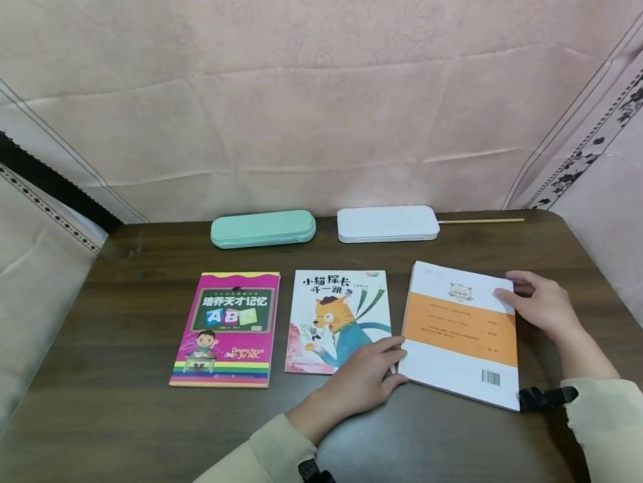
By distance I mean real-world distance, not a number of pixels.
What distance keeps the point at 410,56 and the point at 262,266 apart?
447 millimetres

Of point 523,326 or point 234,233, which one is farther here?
point 234,233

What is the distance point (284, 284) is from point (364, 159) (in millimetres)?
295

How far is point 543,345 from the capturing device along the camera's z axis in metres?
0.518

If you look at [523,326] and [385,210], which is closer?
[523,326]

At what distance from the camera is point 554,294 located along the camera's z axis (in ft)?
1.612

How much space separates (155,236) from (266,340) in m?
0.392

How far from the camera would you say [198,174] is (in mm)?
591

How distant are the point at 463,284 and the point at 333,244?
25.6cm

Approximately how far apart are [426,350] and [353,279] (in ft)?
0.592

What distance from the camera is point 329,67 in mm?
426

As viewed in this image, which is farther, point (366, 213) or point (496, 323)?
point (366, 213)

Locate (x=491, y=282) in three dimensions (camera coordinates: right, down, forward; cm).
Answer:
(30.5, 8.2, 59.0)

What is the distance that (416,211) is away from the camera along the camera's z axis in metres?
0.692

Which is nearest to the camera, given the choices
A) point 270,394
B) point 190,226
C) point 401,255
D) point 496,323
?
point 270,394

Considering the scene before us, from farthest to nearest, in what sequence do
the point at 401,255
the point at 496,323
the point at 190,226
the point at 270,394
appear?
the point at 190,226
the point at 401,255
the point at 496,323
the point at 270,394

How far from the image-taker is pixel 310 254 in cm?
65.3

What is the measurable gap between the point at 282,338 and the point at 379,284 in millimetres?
206

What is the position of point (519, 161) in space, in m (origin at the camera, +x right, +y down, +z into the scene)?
(0.374, -0.168, 0.624)

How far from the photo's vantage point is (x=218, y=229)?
0.651 m

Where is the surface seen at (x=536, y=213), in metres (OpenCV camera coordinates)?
(0.468, -0.067, 0.724)

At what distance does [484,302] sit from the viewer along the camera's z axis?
0.565 metres

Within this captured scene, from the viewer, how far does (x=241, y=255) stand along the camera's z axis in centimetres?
65.7
